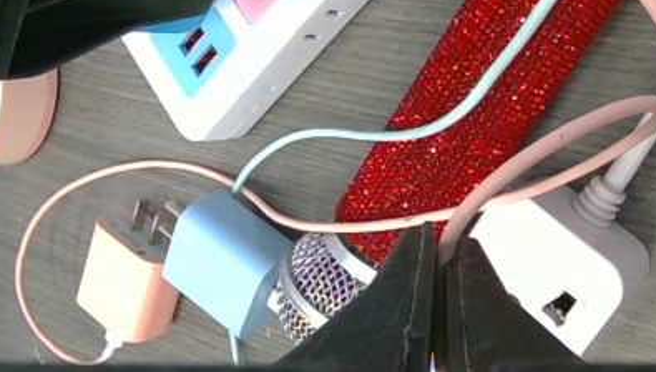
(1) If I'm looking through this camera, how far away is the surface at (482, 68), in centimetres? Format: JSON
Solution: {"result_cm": 20.8}
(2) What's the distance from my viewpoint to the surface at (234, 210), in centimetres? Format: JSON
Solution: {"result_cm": 29.5}
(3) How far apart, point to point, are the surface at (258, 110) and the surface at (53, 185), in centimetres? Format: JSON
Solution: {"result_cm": 15.5}
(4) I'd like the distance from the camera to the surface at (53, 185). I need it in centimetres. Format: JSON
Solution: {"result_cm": 39.7}
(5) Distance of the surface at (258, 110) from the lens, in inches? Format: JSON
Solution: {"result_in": 11.5}
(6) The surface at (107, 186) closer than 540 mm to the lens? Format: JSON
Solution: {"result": true}
